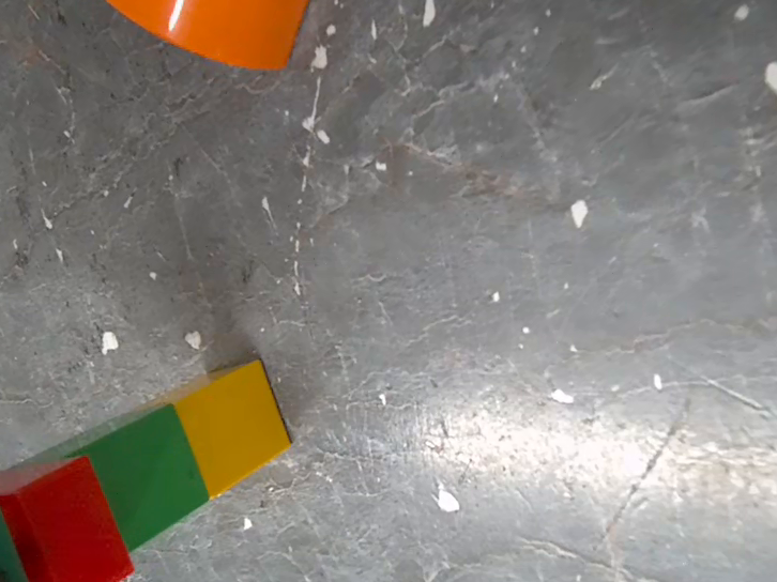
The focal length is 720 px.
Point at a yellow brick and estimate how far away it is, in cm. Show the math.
Pixel: (228, 408)
Opposite edges: (215, 376), (253, 472)
Size in the image = sqrt((253 - 215)^2 + (472 - 376)^2) = 103 px
Actual size: about 3.3 cm
Distance = focal length * actual size / size in the image = 720 * 3.3 / 103 = 23.1 cm
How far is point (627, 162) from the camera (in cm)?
17.2
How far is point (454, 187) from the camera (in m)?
0.197
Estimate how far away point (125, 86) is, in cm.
24.7
